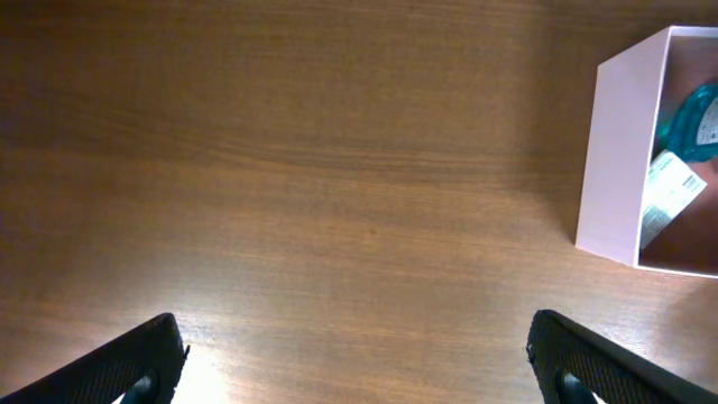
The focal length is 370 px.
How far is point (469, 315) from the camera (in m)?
0.395
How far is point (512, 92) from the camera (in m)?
0.380
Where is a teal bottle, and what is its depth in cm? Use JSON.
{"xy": [689, 138], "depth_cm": 33.8}
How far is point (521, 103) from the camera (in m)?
0.380
